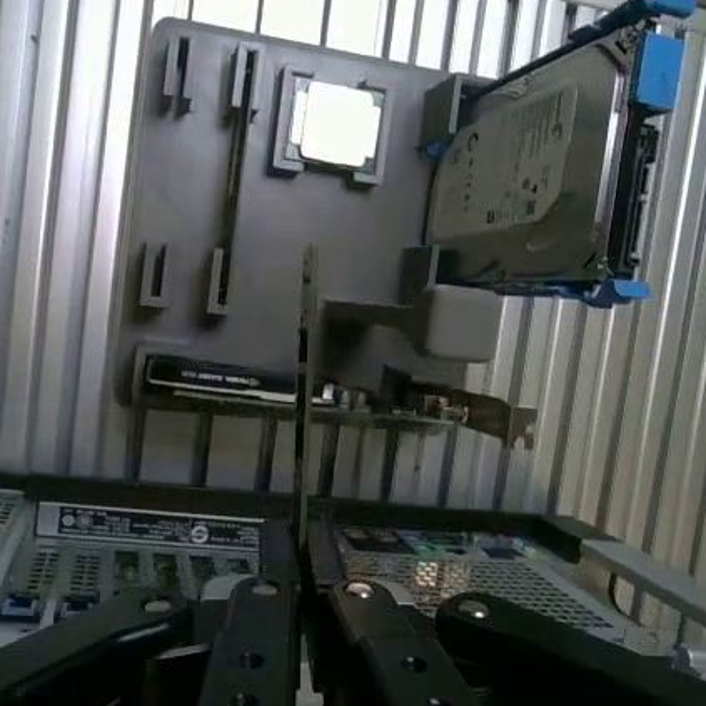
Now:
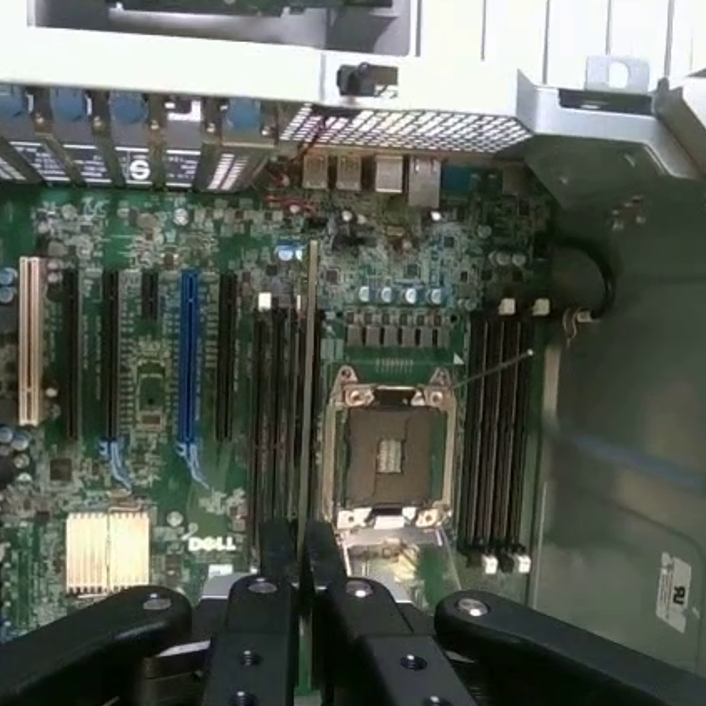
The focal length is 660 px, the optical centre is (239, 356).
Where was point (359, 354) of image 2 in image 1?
hidden
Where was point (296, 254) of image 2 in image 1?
hidden
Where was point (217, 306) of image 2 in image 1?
hidden
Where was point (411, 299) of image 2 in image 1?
hidden
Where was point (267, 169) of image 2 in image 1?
hidden
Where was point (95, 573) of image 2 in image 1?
out of view
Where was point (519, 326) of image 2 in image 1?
hidden
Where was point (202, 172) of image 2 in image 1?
hidden
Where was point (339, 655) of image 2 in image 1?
on the gripper
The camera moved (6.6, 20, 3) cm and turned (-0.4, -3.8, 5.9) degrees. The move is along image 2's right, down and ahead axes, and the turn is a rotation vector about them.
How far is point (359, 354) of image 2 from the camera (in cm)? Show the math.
Same point in image 1: hidden, so can't triangulate
Estimated depth ≈ 37.1 cm
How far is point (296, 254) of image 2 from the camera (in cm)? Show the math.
Same point in image 1: hidden, so can't triangulate
Estimated depth ≈ 36.1 cm
